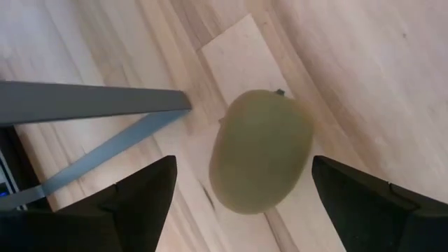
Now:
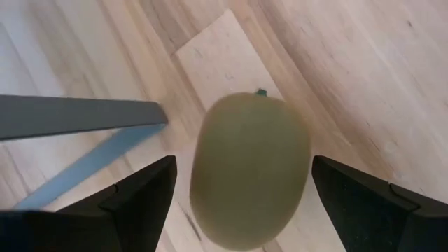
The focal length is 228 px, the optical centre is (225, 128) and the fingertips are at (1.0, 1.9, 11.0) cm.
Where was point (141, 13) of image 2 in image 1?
[171, 12]
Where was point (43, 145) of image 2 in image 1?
[83, 124]
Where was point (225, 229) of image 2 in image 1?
[237, 196]
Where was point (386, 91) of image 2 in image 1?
[380, 92]
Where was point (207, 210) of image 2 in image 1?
[223, 184]
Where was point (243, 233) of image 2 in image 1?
[251, 200]
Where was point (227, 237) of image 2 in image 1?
[237, 204]
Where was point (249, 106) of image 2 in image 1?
[267, 104]
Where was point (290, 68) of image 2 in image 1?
[299, 68]
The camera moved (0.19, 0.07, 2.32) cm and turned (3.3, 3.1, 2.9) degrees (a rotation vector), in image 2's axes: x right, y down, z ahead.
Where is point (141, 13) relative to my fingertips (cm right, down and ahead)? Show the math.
Match in image 1: (171, 12)
Lens distortion: small
Corrected for the turn = (171, 12) rotated by (-3.3, -3.1, -2.9) degrees = (154, 30)
Disparity in y = 30 − 13 = 17 px
Pixels from centre = 30 − 128 = -98 px
Depth = (focal length × move down − pixels from centre × move ahead) / disparity = (228 × 0.07 − (-98) × 2.32) / 17 = (15.96 − (-227.36)) / 17 = 243.32 / 17 = 14.3 cm
Right of the camera ≈ -5.4 cm
Down from the camera ≈ -7.3 cm
From the fingertips = (right, down, depth) − fingertips = (-5.4, -7.3, 14.3) − (1.0, 1.9, 11.0) = (-6.4, -9.2, 3.3) cm
Is that point where the fingertips would close? no
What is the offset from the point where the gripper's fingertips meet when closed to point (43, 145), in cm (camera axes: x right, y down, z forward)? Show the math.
Match in image 1: (83, 124)
Lens distortion: small, but the shift is too small to rely on once the turn is undone
Depth ≈ 18.2 cm
Right of the camera ≈ -14.8 cm
Down from the camera ≈ 1.4 cm
From the fingertips = (right, down, depth) − fingertips = (-14.8, 1.4, 18.2) − (1.0, 1.9, 11.0) = (-15.8, -0.5, 7.2) cm
Is that point where the fingertips would close? no
